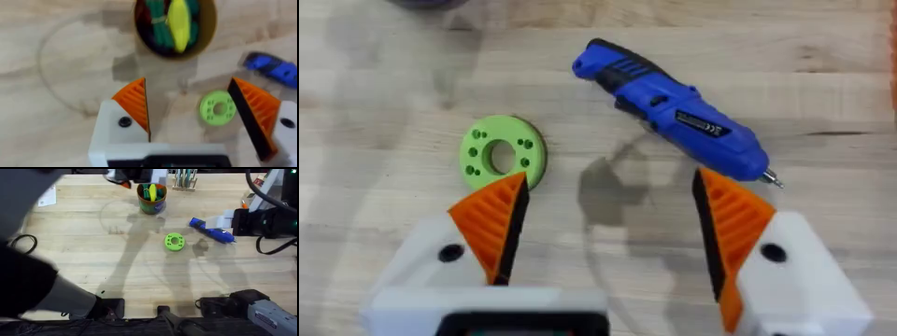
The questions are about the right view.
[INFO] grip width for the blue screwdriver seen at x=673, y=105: 5.2 cm
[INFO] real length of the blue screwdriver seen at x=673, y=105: 22.4 cm
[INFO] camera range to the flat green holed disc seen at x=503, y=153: 37.4 cm
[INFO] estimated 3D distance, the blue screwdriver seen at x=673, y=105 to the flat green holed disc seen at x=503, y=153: 18.9 cm
